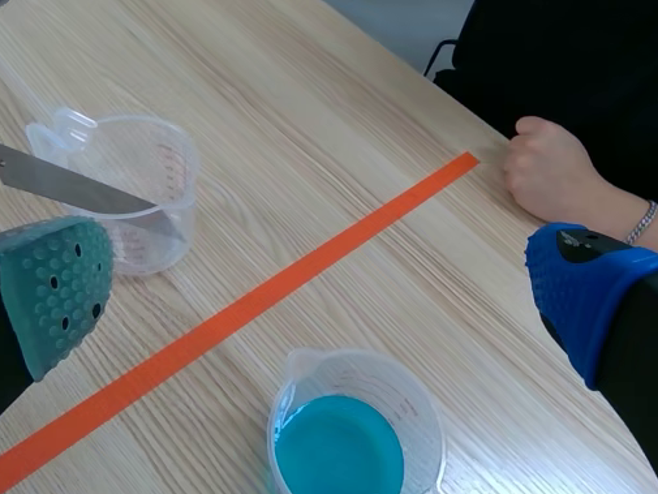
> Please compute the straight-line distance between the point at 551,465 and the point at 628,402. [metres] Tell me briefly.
Roughly 0.321 m in a straight line.
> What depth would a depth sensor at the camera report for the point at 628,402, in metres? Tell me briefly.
About 0.083 m from the camera.
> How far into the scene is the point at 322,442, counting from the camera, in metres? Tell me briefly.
That's 0.323 m.
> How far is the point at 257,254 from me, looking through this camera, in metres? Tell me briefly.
Approximately 0.418 m.
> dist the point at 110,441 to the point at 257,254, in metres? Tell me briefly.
About 0.165 m apart.
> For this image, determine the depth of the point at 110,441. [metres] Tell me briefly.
Around 0.322 m.
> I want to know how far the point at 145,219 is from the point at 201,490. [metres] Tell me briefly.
Straight line: 0.167 m.
